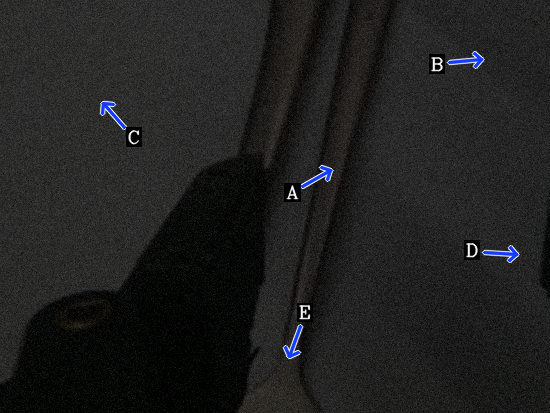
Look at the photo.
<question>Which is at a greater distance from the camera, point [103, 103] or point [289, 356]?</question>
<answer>Farther: point [103, 103]</answer>
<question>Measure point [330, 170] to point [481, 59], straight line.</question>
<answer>~5.0 centimeters</answer>
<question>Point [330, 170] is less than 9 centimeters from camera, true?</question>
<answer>No.</answer>
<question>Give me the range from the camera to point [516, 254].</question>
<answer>Maybe 14.6 centimeters.</answer>
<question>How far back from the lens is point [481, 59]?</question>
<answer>16.0 centimeters or so.</answer>
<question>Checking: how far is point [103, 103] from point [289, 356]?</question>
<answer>8.6 centimeters or so.</answer>
